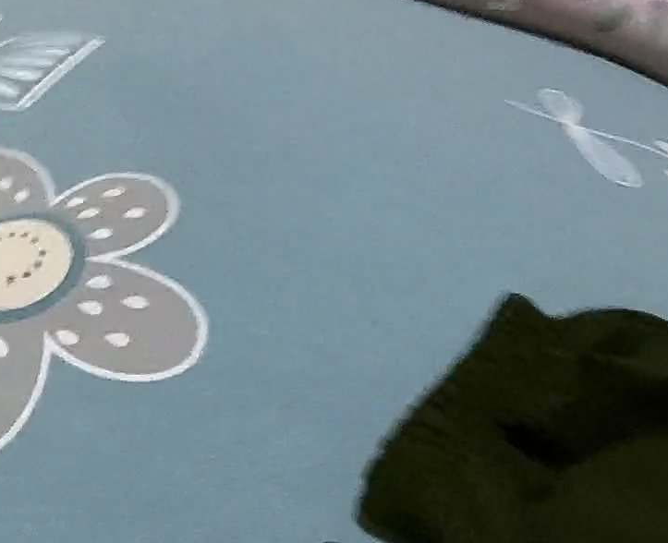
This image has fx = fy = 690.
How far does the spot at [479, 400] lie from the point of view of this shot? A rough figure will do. About 21 centimeters
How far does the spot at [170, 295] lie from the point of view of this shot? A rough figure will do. About 26 centimeters
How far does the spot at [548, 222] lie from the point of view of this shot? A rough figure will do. About 35 centimeters
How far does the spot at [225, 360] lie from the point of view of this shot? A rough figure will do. About 23 centimeters
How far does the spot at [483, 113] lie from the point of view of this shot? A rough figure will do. About 44 centimeters
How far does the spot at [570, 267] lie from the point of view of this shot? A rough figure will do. About 32 centimeters
